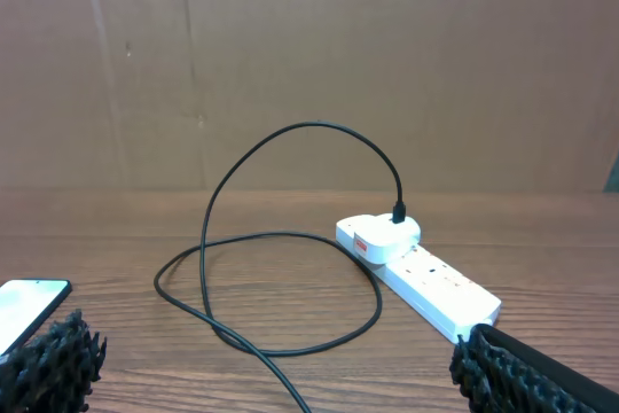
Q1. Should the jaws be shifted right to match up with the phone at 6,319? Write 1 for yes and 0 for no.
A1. 0

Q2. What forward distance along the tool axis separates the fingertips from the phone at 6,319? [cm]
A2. 20.2 centimeters

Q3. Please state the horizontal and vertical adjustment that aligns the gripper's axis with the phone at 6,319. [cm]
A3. left: 27.0 centimeters and down: 17.5 centimeters

